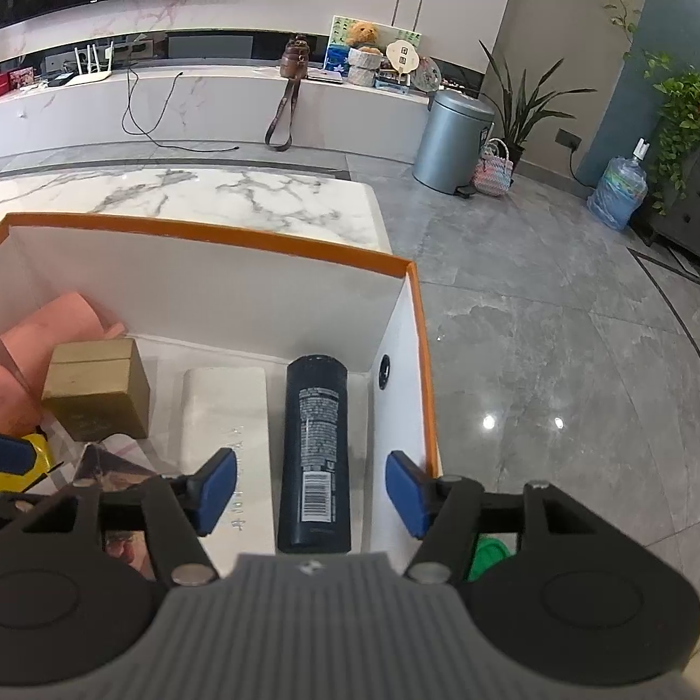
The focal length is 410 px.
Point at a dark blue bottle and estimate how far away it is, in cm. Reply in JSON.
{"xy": [314, 523], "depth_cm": 20.9}
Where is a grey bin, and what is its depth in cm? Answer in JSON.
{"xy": [460, 122], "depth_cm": 123.0}
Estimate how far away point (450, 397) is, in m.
0.843
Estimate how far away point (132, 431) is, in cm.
24.5
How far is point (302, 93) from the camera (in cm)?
135.2
